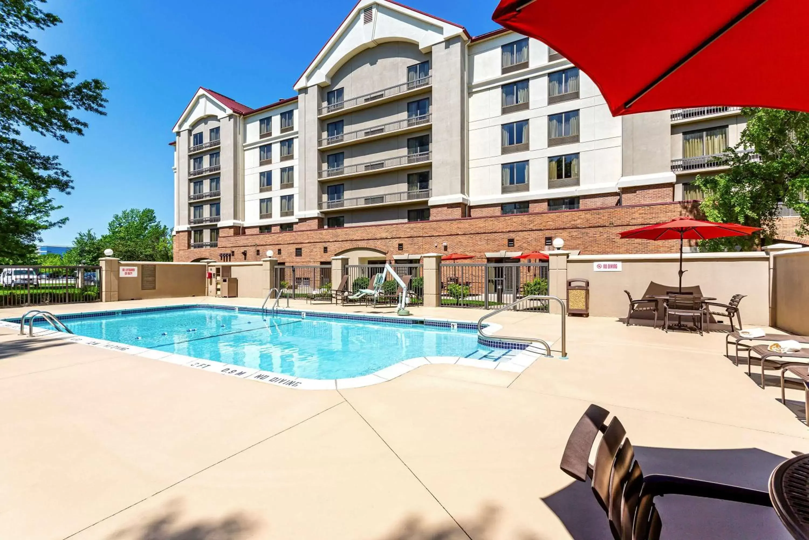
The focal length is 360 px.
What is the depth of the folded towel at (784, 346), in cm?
400.8
